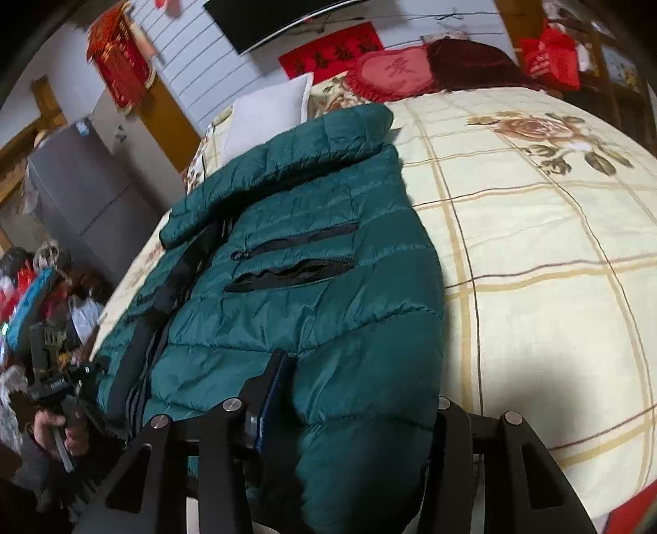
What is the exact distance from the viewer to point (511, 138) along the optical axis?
0.21m

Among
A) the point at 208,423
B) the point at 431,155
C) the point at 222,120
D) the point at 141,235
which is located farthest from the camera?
the point at 141,235

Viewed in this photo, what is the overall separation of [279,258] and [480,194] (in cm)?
16.9

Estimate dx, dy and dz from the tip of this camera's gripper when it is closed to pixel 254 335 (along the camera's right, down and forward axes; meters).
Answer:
(-0.042, -0.013, 0.001)

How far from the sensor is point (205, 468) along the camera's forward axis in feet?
0.15

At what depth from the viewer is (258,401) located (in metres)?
0.08

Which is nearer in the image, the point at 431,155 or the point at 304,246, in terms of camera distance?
the point at 304,246

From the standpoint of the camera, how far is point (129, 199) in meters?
1.17

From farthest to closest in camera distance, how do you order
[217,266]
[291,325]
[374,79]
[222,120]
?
1. [222,120]
2. [374,79]
3. [217,266]
4. [291,325]

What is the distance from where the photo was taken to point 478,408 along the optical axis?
0.09m

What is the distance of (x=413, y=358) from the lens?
0.08 m

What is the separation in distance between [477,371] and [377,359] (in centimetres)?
5.0

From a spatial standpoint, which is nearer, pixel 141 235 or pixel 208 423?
pixel 208 423

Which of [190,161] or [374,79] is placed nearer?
[374,79]

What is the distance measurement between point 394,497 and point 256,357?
0.311 feet

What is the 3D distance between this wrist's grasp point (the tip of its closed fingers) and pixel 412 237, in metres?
0.08

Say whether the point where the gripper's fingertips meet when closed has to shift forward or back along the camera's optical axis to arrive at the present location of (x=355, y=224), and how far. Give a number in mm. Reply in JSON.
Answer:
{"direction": "forward", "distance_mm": 42}

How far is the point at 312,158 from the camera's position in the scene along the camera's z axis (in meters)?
0.27

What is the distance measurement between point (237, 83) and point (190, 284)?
4.394 ft

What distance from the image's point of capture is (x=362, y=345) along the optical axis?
3.71 inches

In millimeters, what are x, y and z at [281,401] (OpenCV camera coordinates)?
(-19, 43, 93)

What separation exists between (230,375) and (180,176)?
1.81 metres

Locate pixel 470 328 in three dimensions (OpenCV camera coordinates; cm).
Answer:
(6.8, 1.8, 10.9)

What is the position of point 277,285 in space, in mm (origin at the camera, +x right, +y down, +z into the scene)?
(-33, -4, 154)

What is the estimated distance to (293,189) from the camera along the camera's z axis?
280mm

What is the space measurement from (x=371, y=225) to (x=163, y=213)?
2.06m

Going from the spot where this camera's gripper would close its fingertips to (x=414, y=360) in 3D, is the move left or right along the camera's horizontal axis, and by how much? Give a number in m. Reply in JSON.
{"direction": "right", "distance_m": 0.027}
